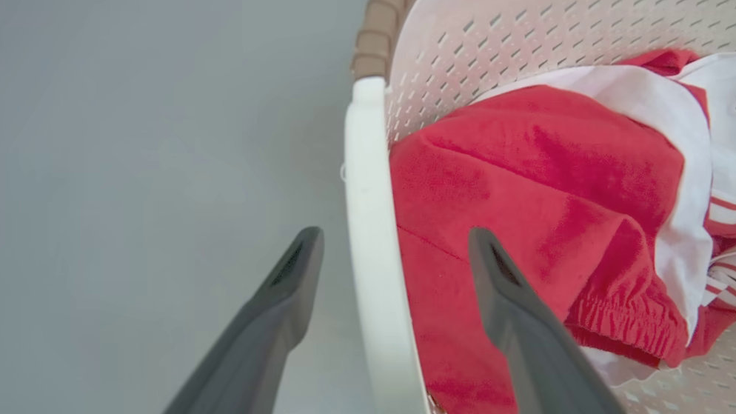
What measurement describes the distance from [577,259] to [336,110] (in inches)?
6.46

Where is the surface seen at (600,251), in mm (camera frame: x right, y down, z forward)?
(96, 18, 144)

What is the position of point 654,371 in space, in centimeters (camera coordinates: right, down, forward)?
(17.4, 10.0, 20.3)

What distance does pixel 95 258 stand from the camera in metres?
0.219

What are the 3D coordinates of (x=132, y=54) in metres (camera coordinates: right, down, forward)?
(-0.148, -0.096, 0.232)

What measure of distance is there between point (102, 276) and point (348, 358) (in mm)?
156

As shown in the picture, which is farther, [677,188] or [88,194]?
[88,194]

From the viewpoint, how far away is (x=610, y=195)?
161mm

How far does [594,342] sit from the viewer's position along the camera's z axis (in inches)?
7.11

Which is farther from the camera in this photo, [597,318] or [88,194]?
[88,194]

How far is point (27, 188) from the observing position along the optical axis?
22.0cm

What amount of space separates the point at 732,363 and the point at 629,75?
0.180 metres

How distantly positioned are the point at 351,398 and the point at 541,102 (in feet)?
0.658

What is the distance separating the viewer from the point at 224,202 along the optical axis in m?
0.226

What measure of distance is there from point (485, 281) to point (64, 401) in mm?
263

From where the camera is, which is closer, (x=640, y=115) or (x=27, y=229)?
(x=640, y=115)

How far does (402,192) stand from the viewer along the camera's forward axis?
165 mm

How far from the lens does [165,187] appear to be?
0.225 metres

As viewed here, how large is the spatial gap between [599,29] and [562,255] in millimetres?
110

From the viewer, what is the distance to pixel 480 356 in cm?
15.3

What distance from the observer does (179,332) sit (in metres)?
0.217
